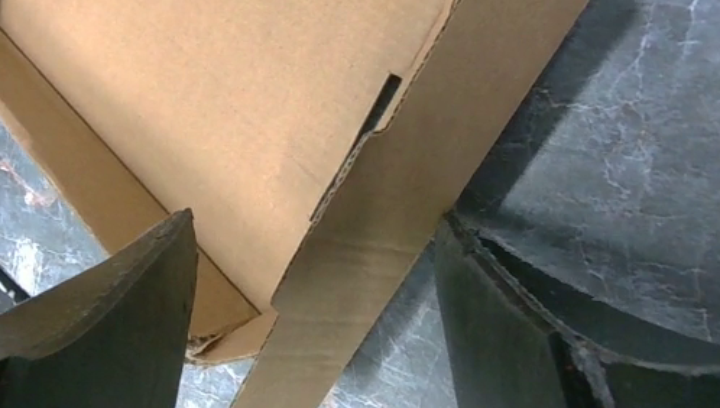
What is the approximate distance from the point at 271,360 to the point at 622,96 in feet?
0.335

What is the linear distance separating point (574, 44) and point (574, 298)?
70 millimetres

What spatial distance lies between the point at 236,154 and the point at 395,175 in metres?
0.077

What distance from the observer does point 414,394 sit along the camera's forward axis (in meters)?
0.175

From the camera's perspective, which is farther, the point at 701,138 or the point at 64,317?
the point at 701,138

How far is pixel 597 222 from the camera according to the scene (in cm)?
14.3

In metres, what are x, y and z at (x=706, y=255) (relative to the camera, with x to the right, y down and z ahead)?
(0.070, 0.010, 0.133)

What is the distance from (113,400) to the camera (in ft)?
0.293

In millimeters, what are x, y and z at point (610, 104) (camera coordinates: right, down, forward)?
(55, -22, 138)

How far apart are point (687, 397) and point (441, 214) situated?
3.85 inches

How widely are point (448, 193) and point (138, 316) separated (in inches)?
2.94

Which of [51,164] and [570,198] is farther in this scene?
[51,164]

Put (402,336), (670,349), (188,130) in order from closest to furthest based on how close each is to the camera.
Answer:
(670,349) → (402,336) → (188,130)

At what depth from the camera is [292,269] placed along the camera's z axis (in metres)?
0.138

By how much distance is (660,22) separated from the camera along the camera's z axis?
0.131 meters

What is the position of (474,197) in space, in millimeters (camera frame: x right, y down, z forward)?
(28, -2, 158)

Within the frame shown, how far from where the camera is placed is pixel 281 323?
0.148 m

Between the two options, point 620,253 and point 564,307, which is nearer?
point 564,307

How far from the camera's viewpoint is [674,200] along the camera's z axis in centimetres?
13.5

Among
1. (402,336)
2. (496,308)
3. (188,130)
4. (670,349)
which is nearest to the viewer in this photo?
(670,349)

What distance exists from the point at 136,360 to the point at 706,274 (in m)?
0.112

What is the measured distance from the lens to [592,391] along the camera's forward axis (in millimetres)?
67

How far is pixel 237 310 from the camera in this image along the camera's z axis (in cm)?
19.5
